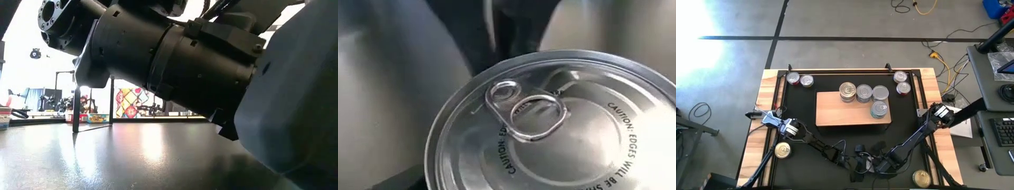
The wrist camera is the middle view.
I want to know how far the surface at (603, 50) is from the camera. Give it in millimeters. Somewhere near 188 millimeters.
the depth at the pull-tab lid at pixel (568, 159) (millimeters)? 77 millimeters, roughly.
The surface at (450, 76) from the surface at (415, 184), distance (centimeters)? My estimate is 11.8 centimeters.
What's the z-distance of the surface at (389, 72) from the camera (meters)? About 0.205 meters from the camera.
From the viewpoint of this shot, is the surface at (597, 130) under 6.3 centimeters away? No.
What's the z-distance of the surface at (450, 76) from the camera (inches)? I'd estimate 7.5 inches.
